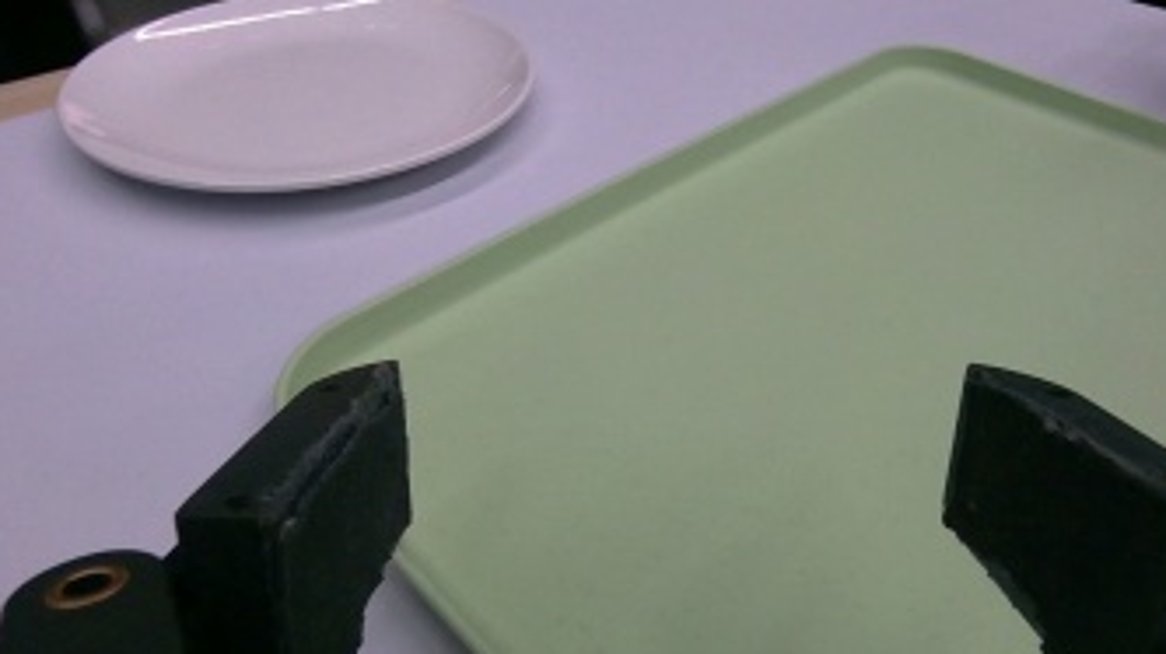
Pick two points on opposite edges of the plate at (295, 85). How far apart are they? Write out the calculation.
Actual span: about 20.2 cm
Edge pixels: (61, 90), (530, 90)
Apparent span = 530 - 61 = 469 px
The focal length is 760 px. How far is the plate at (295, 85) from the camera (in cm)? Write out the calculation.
Depth = focal length * actual span / apparent span = 760 * 20.2 / 469 = 32.7 cm
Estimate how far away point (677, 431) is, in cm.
21.5
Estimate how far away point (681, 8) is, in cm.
46.2
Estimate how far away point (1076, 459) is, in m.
0.077
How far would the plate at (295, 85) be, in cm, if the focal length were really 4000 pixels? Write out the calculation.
Depth = focal length * actual span / apparent span = 4000 * 20.2 / 469 = 172.3 cm
